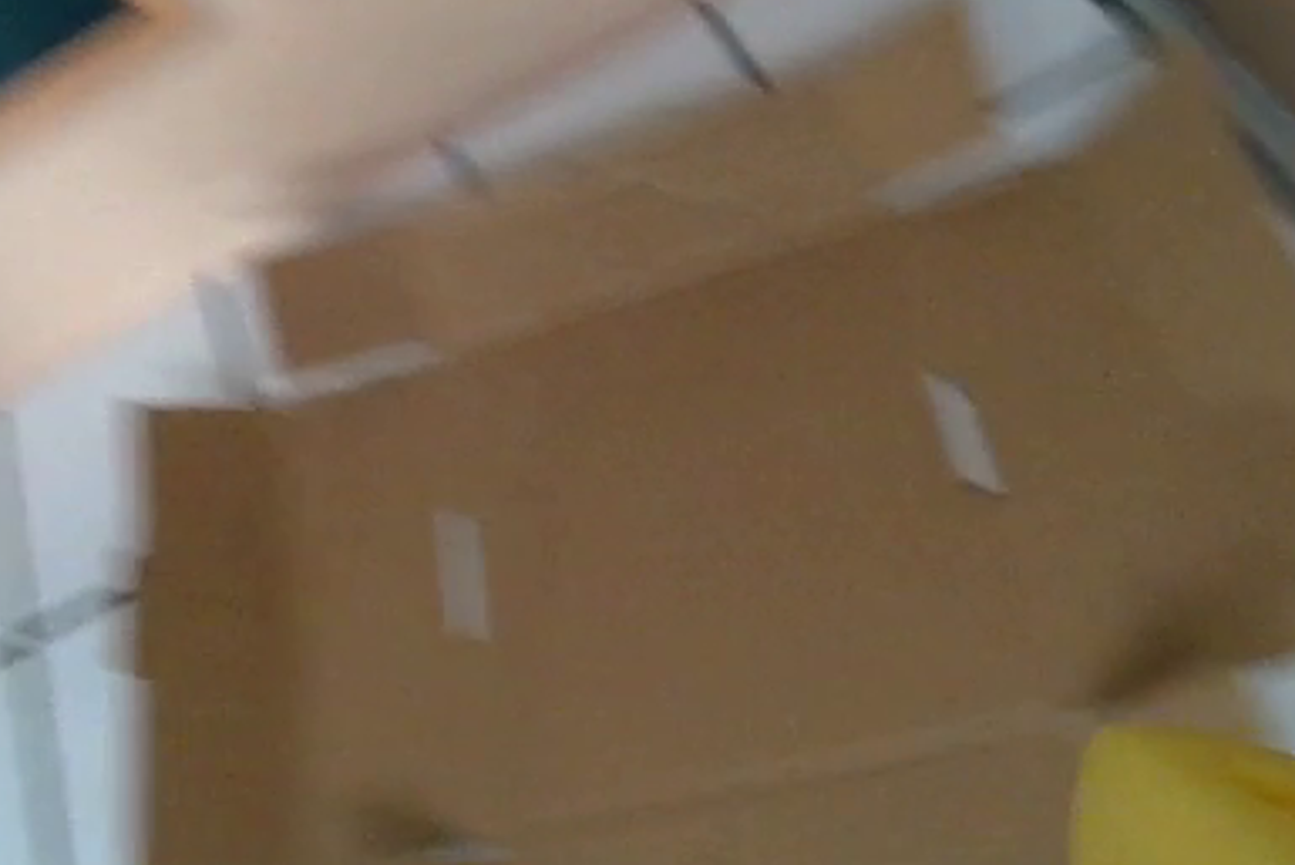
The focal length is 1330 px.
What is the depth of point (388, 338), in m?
0.44
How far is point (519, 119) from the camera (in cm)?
46.2
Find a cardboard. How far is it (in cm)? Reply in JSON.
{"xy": [674, 203], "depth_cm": 41.2}
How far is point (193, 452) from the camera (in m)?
0.42
